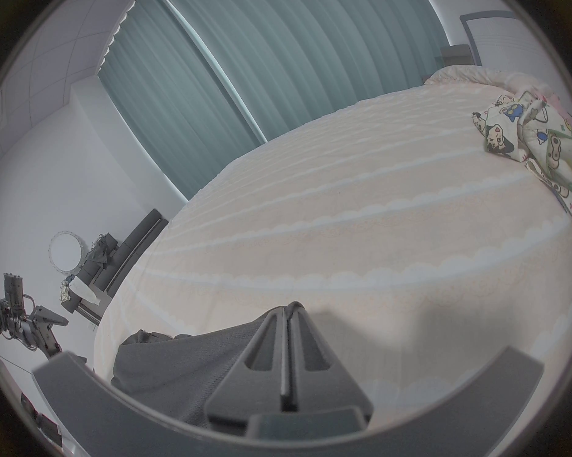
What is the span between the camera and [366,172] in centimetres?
20.5

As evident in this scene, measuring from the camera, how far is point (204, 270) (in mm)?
231

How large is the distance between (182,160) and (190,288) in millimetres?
2029

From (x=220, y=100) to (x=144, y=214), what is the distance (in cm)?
167.0

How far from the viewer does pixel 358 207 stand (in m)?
0.167

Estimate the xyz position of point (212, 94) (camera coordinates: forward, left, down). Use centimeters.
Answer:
(105.5, 64.7, -118.4)

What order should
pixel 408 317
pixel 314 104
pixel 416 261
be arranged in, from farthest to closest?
pixel 314 104
pixel 416 261
pixel 408 317

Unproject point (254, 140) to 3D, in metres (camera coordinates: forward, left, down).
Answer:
(1.343, 0.288, -0.819)

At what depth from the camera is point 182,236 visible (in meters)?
0.430

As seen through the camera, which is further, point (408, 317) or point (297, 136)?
point (297, 136)

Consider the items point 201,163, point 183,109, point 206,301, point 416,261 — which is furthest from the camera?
point 201,163

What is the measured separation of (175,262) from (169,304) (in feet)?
0.417

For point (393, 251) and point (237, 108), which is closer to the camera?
point (393, 251)

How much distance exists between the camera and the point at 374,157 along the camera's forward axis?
22.4cm

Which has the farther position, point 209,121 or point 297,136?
point 209,121

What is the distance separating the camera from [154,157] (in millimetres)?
1633

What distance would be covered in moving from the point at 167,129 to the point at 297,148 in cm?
181.7

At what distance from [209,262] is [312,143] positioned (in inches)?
16.93

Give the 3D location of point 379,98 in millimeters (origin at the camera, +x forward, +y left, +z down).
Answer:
(597, -481, -665)

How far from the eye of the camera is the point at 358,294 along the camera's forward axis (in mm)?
105

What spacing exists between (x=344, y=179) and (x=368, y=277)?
0.513 ft

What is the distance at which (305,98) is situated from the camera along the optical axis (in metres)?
1.003

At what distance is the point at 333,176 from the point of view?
9.47 inches
